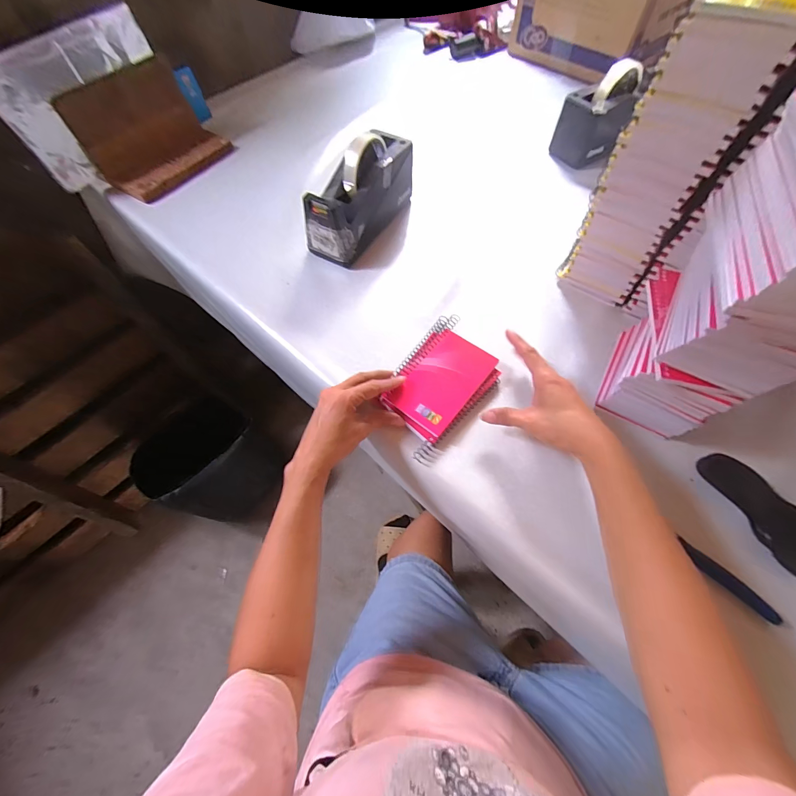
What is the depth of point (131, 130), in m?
0.55
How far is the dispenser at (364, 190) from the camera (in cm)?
52.7
